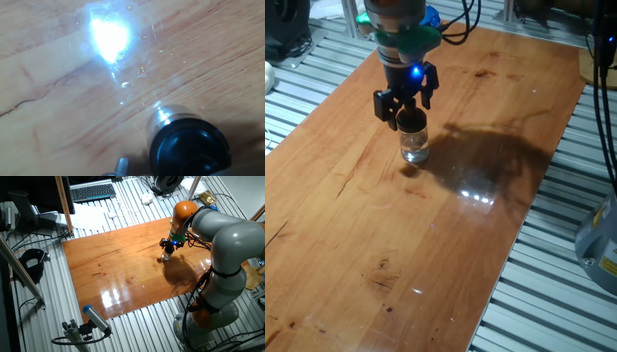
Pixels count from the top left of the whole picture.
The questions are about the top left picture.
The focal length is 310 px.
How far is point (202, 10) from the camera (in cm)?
35.1
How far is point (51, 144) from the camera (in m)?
0.353
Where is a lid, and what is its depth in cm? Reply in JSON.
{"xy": [190, 150], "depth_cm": 23.2}
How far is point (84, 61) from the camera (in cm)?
35.1
